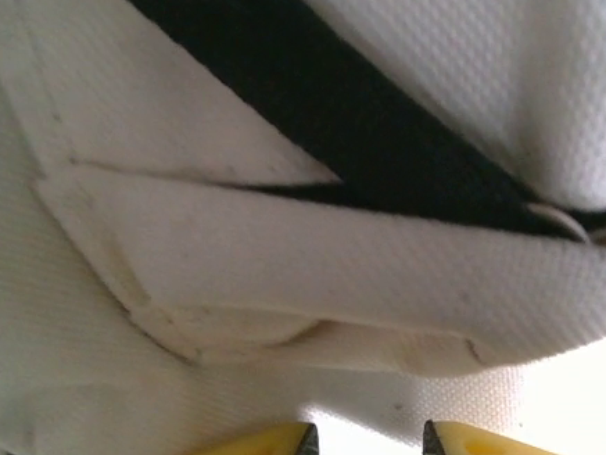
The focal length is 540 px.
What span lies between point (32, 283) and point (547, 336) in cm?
6.7

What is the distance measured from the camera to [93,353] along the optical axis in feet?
0.258

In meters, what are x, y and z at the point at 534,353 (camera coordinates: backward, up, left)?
(-0.061, -0.015, -0.027)

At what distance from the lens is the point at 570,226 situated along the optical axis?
2.18 inches

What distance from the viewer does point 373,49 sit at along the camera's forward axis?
53 millimetres

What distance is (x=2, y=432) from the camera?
0.269 feet

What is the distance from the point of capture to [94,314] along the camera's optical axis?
3.08 inches

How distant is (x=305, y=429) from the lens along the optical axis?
8.3 cm

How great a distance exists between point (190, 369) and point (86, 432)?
18mm

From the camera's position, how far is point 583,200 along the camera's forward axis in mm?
53

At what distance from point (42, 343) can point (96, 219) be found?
0.020 meters

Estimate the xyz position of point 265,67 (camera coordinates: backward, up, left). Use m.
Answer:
(-0.053, 0.015, 0.003)

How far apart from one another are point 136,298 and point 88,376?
0.014 meters

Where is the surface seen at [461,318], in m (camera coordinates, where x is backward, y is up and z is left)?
(-0.061, -0.011, -0.019)

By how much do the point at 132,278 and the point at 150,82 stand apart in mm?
27

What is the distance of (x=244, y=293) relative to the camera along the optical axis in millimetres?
68

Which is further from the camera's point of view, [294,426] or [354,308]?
[294,426]

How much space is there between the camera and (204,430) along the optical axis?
0.270 ft

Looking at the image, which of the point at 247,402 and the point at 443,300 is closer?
the point at 443,300

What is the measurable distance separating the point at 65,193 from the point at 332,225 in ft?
0.114

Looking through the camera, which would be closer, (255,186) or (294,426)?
(255,186)
